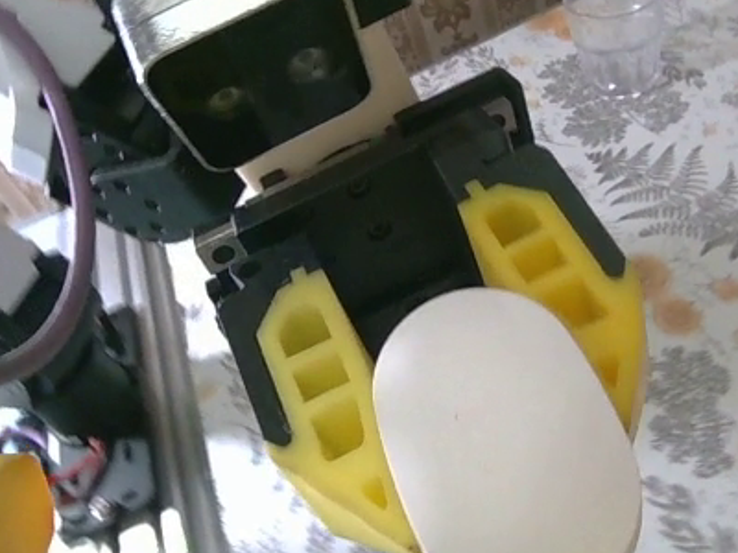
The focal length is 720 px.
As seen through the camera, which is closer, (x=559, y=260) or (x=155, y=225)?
(x=559, y=260)

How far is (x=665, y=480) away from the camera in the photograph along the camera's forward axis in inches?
15.89

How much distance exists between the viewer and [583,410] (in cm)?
12.5

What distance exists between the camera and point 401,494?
129 millimetres

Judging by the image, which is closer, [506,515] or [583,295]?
[506,515]

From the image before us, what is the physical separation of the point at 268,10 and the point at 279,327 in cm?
6.8

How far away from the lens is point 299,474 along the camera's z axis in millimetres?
145

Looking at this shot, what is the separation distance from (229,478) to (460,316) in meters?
0.393

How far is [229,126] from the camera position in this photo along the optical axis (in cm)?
14.5

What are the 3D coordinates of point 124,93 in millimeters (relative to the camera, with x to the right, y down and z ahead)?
(-94, -70, 275)

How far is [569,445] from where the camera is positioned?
123mm

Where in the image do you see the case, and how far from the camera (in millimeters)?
[506,480], 123 millimeters

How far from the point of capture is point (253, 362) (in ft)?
0.519

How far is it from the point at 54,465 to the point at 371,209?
0.446 meters

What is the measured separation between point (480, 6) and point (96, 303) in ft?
1.786

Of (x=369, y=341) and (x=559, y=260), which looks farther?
(x=369, y=341)

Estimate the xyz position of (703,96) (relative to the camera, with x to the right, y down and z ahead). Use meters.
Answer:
(0.285, -0.153, 0.589)

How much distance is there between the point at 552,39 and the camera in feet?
2.331

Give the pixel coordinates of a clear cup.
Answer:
(617, 19)
